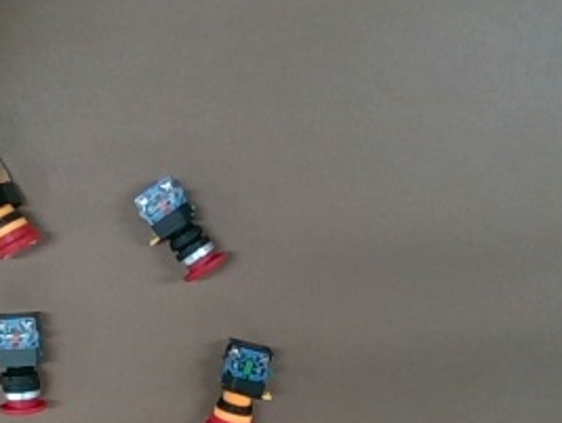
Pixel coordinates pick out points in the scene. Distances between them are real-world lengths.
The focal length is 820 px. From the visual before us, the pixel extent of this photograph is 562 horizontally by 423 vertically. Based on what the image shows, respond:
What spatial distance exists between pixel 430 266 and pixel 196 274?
0.187 meters

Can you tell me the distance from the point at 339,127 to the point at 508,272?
0.584 feet

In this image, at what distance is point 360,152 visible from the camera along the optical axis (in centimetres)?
65.5

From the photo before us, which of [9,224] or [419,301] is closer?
[9,224]

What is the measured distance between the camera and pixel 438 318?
673 millimetres

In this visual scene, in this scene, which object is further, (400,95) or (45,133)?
(400,95)

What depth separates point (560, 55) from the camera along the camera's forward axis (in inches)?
26.52

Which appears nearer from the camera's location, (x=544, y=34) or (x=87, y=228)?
(x=87, y=228)

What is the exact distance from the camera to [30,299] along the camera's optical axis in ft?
2.042

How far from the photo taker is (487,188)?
672 mm

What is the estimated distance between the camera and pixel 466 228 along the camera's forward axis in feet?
2.203

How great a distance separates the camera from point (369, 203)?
25.92 inches

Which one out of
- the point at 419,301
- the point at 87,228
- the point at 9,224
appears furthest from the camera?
the point at 419,301

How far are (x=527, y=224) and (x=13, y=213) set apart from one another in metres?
0.398

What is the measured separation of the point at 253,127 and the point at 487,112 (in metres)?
0.179

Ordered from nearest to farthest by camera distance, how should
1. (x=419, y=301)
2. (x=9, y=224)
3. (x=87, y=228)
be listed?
(x=9, y=224) → (x=87, y=228) → (x=419, y=301)

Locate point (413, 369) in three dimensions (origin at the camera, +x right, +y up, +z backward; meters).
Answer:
(0.105, -0.128, -0.673)

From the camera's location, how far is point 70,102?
2.030ft

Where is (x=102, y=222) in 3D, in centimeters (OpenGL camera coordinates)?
(-13.9, -0.8, -62.7)

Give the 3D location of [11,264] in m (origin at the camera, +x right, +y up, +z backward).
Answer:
(-0.211, -0.040, -0.619)

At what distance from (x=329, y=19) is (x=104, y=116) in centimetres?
18.4

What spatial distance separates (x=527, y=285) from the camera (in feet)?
2.238

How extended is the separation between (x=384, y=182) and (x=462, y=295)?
11.1 cm
